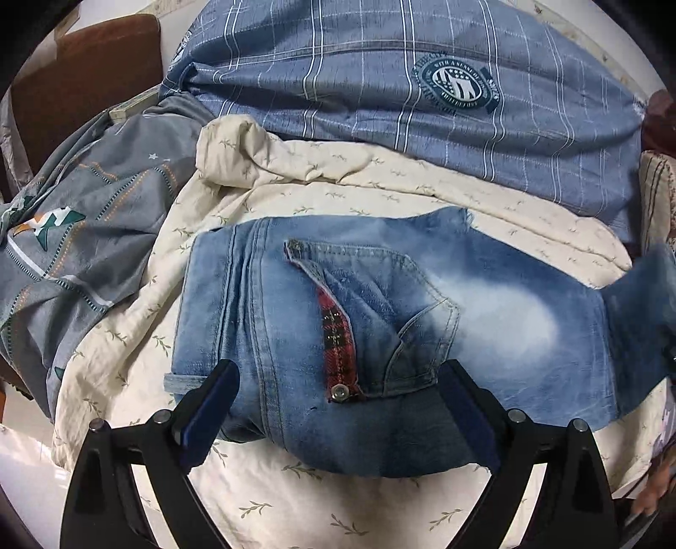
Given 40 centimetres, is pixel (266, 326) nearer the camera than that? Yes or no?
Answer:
Yes
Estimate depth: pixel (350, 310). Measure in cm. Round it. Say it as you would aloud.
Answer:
Sixteen centimetres
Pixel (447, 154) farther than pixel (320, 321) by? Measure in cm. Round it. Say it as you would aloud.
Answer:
Nineteen centimetres
